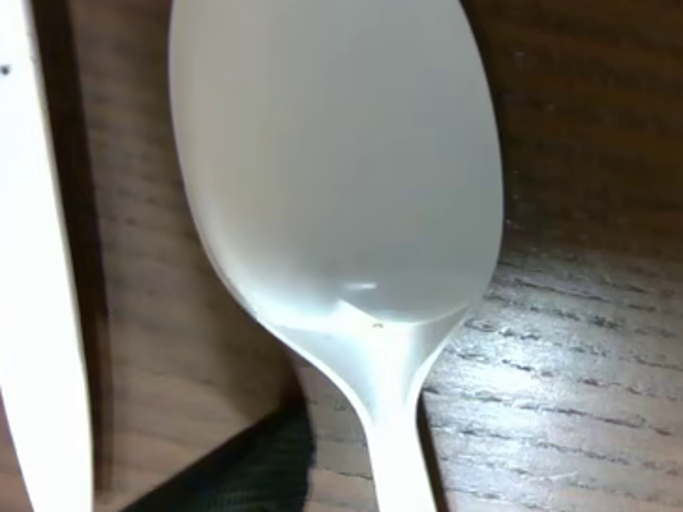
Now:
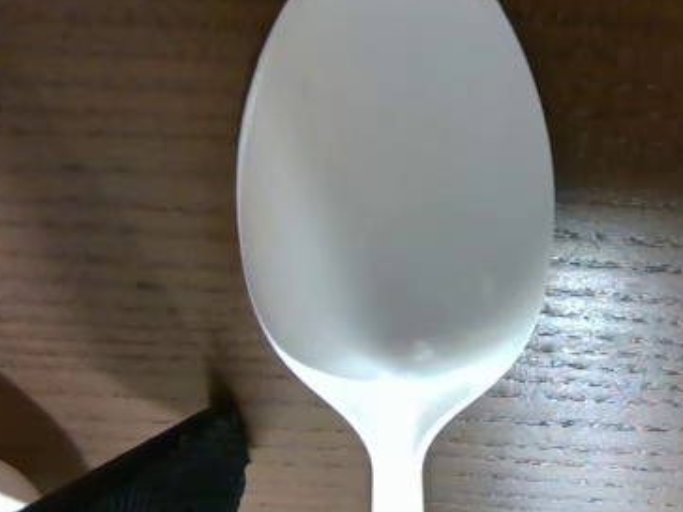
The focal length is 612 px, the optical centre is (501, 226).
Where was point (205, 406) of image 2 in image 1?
on the gripper
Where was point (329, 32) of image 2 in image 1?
out of view
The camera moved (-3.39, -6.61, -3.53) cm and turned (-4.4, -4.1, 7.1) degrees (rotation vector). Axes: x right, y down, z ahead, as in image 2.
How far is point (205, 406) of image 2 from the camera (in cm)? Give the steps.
Match in image 1: it moves with the camera, so can't triangulate
Estimated depth: about 9.2 cm
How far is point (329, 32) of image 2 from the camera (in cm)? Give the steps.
Match in image 1: out of view, so can't triangulate
Estimated depth: about 6.0 cm
